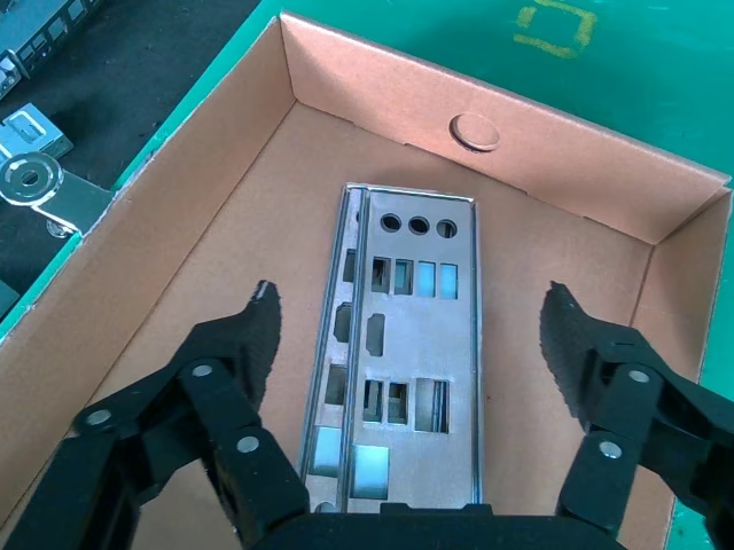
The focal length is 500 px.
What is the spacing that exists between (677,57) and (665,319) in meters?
0.16

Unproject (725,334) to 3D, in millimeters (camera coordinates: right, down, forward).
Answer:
(139, 23, 186)

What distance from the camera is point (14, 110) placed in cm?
33.6

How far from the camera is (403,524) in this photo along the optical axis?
7.1 centimetres

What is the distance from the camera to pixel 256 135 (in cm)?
21.5

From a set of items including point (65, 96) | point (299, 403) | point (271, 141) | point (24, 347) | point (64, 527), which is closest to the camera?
point (64, 527)

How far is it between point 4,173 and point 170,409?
7.34 inches

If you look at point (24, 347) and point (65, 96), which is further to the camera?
point (65, 96)

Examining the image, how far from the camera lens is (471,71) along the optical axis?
0.810 ft

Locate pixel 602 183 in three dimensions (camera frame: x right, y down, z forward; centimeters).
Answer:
(9.0, -3.5, 18.6)

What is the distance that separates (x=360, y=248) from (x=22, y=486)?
0.14 m

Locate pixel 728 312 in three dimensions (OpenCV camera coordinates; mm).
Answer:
(144, 15, 190)

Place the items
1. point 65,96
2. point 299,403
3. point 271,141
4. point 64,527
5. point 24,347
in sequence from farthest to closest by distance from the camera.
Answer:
point 65,96, point 271,141, point 299,403, point 24,347, point 64,527

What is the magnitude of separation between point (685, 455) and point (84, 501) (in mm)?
117

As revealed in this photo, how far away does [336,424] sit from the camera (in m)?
0.17

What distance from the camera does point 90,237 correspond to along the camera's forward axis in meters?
0.15

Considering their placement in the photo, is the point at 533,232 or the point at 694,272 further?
the point at 533,232

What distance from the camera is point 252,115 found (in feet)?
0.68

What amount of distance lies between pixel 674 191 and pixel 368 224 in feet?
0.36

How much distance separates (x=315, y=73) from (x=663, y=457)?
18.4 cm

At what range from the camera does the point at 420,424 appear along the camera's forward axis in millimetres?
167

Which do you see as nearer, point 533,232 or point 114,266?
point 114,266

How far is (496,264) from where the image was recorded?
199mm
